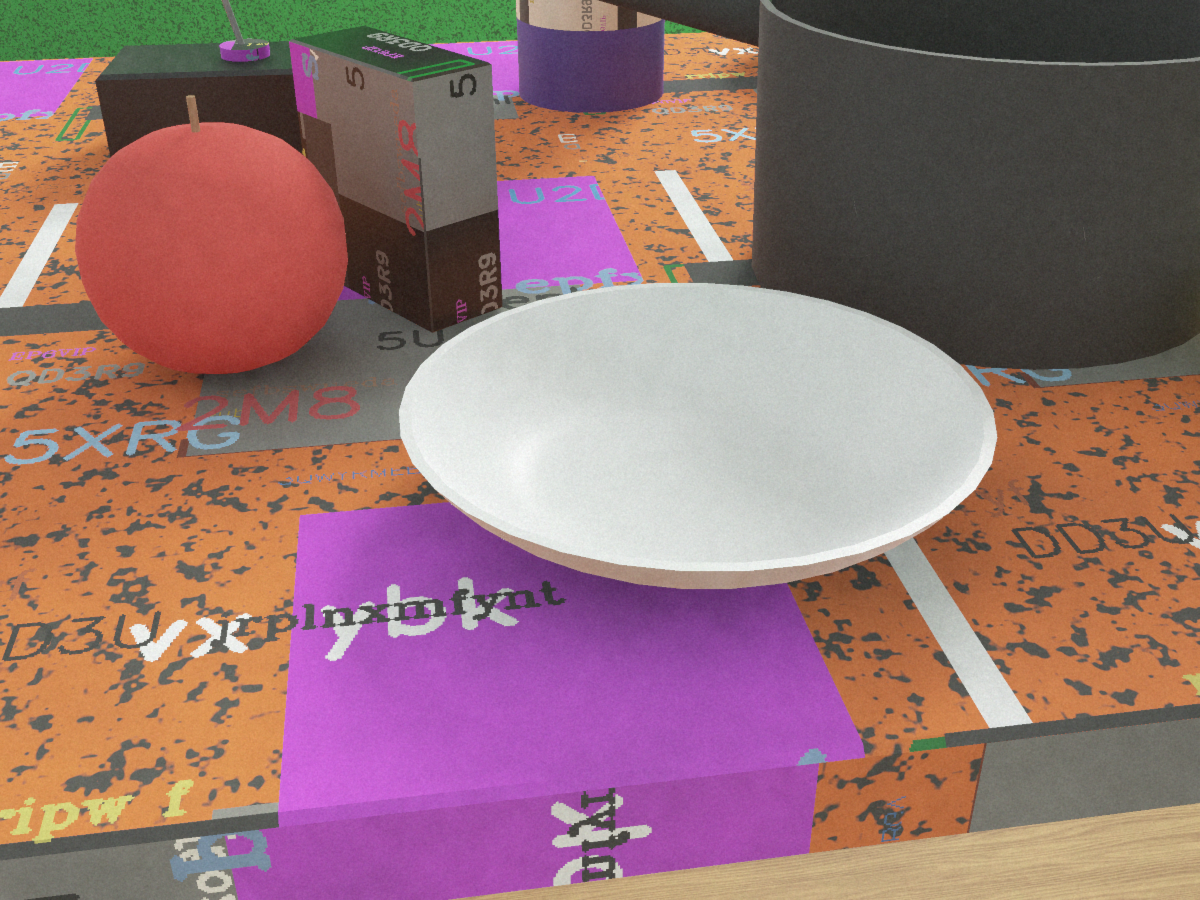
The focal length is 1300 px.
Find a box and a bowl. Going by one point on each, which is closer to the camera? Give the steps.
Box: at (406, 168), depth ≈ 40.7 cm
Bowl: at (697, 433), depth ≈ 36.5 cm
Compare the depths: 36.5 < 40.7
Closer to the camera: bowl
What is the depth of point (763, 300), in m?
0.390
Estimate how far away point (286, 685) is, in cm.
28.0
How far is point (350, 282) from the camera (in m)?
0.460
